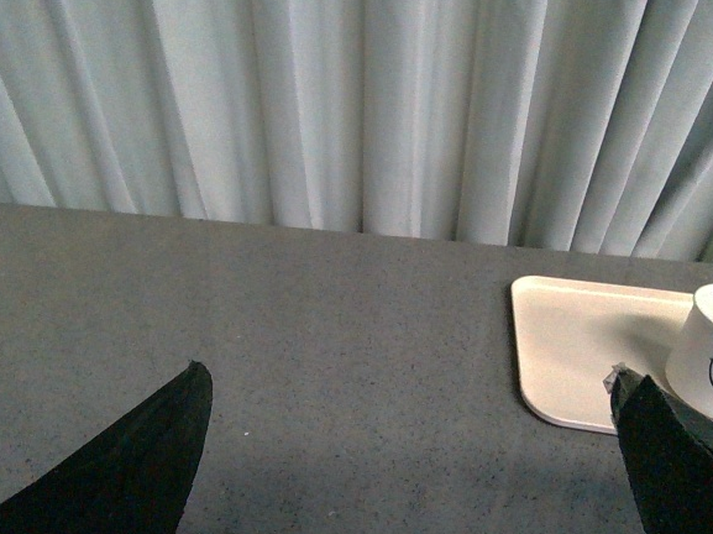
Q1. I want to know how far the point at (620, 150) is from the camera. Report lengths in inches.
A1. 22.1 in

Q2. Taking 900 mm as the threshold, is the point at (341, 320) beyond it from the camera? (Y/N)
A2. N

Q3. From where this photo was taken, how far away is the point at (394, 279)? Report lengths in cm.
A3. 59.1 cm

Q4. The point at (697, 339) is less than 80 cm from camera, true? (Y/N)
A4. Y

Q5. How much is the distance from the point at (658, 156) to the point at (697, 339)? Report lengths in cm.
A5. 27.2 cm

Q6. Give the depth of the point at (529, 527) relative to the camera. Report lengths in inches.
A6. 12.6 in

